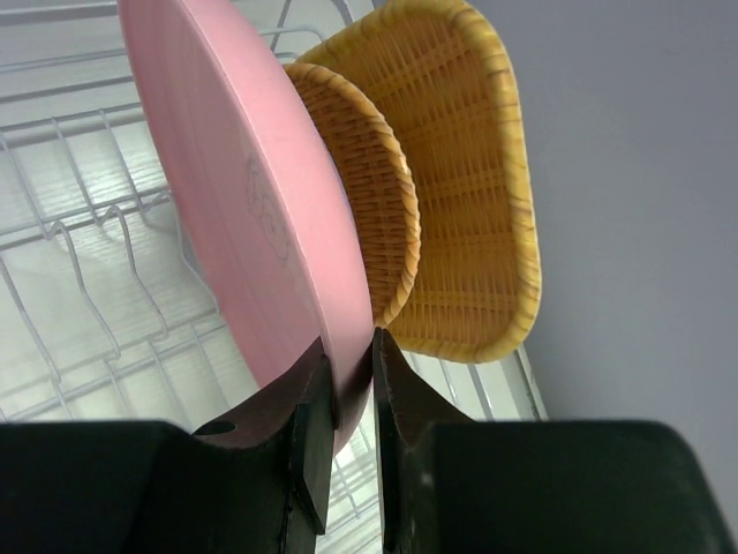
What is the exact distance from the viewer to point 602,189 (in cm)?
37.3

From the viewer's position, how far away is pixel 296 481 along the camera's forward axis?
0.071m

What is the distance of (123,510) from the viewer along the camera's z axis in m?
0.030

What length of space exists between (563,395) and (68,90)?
532 millimetres

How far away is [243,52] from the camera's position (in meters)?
0.104

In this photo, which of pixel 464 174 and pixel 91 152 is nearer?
pixel 464 174

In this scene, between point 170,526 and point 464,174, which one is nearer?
point 170,526

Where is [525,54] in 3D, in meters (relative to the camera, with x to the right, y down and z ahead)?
(0.131, -0.192, 0.385)

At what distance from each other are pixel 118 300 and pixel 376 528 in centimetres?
29.2

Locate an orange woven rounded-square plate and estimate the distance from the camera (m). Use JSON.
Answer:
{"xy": [461, 173], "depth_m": 0.244}

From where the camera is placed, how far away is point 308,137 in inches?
4.15

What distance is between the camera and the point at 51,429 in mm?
33

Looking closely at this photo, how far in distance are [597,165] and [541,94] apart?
0.258ft

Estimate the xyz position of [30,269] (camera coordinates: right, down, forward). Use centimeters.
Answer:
(-23.2, -0.7, 30.7)

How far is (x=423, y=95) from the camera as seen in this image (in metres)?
0.242

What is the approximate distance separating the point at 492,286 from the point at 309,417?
184 millimetres

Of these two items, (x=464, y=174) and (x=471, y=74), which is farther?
(x=464, y=174)

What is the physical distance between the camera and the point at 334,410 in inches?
4.75

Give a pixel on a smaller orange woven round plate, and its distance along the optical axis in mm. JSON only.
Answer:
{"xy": [363, 196], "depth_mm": 276}
